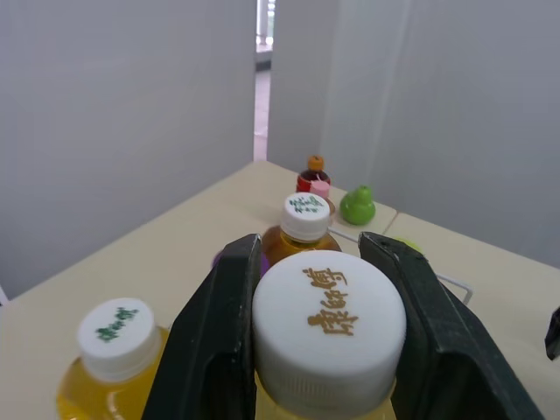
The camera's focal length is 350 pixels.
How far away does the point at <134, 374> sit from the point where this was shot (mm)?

140 mm

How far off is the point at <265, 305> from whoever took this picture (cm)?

6.8 cm

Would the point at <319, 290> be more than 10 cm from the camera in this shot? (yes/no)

No

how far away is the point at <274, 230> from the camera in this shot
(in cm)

24.2 cm

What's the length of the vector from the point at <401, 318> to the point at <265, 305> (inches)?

1.0 in

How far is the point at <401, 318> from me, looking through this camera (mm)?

65 mm

